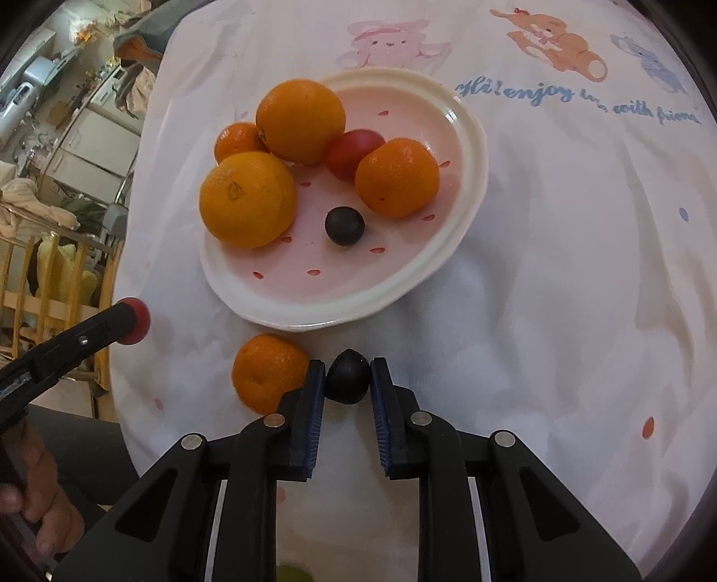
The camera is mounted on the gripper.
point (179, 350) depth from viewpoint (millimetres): 183
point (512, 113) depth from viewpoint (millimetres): 124
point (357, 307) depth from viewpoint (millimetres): 122
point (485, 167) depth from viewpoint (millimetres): 109
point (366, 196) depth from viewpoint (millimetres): 131
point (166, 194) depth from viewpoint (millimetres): 224
